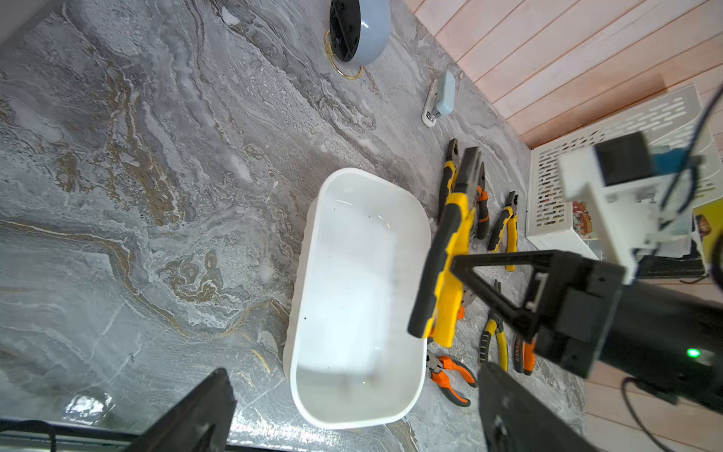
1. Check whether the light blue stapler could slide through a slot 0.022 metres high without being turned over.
nope
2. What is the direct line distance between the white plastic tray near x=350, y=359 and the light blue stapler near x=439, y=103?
~0.397 metres
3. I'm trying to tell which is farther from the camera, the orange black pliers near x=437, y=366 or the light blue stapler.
the light blue stapler
